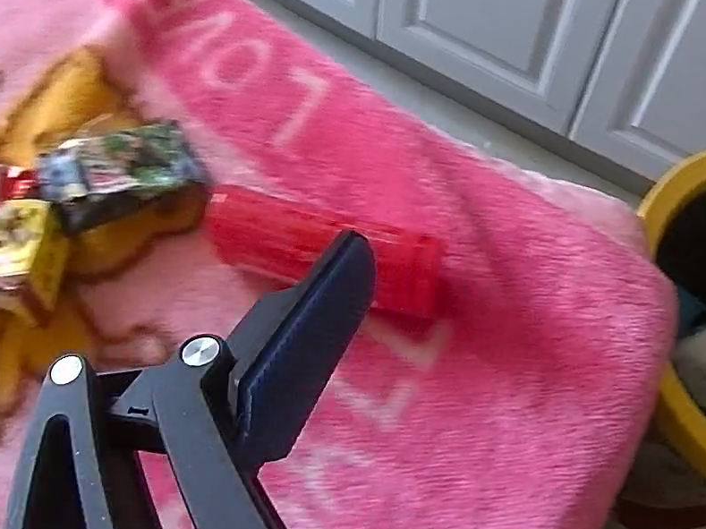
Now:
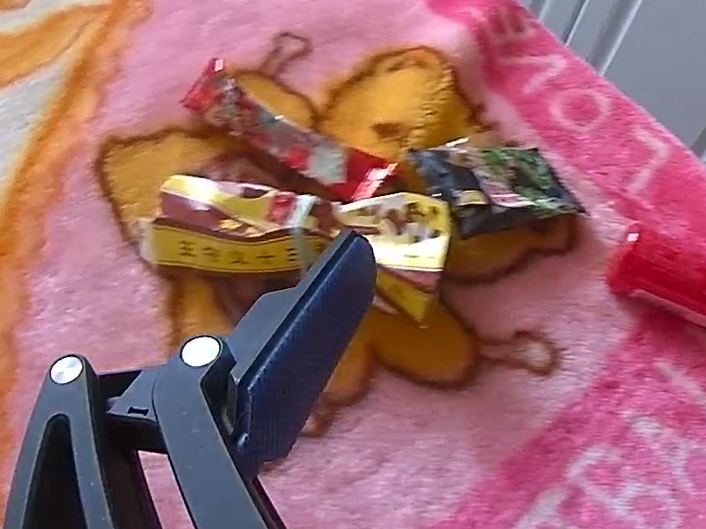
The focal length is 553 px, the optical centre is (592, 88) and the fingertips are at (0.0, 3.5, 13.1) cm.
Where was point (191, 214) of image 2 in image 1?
out of view
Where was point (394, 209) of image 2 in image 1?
[7, 219]
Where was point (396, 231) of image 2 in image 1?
[10, 239]
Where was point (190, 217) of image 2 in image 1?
out of view
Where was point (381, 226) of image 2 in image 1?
[3, 237]
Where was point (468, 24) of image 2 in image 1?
[126, 7]
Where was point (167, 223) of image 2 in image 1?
out of view
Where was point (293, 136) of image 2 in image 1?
out of view
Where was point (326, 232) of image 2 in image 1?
out of view
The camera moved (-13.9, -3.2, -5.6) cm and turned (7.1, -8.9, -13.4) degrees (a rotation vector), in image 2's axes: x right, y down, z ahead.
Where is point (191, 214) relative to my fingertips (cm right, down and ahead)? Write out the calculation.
In image 1: out of view, so can't triangulate
Estimated depth ≈ 16.3 cm
Right of the camera ≈ -15.1 cm
Down from the camera ≈ 4.7 cm
Offset = (right, down, depth) − fingertips = (-15.1, 4.7, 16.3) − (0.0, 3.5, 13.1) = (-15.1, 1.2, 3.2) cm
Between the fingers? no
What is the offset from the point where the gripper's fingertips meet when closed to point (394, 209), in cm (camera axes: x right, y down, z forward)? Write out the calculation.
In image 1: (7, 219)
Lens distortion: too large to triangulate
Estimated depth ≈ 20.1 cm
Right of the camera ≈ -7.7 cm
Down from the camera ≈ 4.7 cm
Offset = (right, down, depth) − fingertips = (-7.7, 4.7, 20.1) − (0.0, 3.5, 13.1) = (-7.7, 1.2, 7.0) cm
Between the fingers? no
